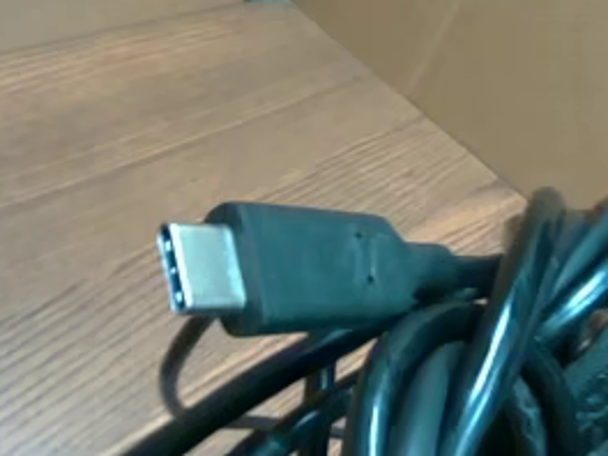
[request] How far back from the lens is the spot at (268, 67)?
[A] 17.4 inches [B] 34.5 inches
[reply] B
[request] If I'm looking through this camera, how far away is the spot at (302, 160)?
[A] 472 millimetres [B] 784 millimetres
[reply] B
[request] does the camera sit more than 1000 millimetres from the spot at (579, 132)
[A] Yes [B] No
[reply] B
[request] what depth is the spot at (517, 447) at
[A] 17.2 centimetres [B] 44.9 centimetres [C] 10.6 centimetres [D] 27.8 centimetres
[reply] C
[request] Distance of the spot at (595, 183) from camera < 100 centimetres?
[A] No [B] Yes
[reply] B
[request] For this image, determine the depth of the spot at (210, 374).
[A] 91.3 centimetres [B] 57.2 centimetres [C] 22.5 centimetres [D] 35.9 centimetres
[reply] B
